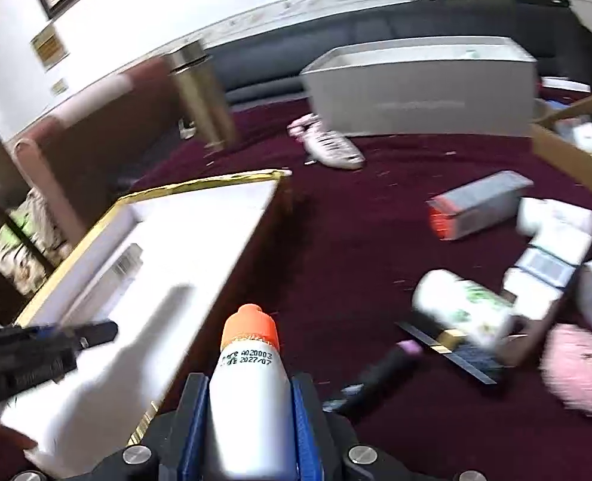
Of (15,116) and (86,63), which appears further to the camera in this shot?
(15,116)

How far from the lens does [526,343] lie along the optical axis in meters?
0.170

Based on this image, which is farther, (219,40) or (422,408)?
(219,40)

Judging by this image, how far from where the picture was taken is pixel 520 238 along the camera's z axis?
10.19 inches

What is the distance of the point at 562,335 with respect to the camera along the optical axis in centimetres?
16.0

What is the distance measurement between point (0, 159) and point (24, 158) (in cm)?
210.7

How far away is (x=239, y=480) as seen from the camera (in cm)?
7.7

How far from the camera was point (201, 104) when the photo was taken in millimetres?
531

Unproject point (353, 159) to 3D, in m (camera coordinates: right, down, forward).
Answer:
(0.065, -0.092, 0.406)

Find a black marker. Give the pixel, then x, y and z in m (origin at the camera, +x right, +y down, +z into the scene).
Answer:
(373, 374), at (0.044, 0.072, 0.191)

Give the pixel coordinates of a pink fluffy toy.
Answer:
(582, 368)

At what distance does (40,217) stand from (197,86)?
1.193m

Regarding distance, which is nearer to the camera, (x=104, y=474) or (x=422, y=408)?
(x=104, y=474)

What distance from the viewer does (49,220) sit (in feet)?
4.297

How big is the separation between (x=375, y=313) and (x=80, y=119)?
141.9 cm

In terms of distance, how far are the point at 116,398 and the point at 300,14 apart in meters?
1.709

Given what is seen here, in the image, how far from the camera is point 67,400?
23.4 centimetres

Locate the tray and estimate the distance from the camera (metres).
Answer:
[170, 236], 0.376 metres

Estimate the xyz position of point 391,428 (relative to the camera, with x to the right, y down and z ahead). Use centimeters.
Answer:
(5.5, 9.8, 17.5)

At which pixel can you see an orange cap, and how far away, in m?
(250, 328), 0.122 m

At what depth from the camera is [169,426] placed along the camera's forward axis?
0.268 ft
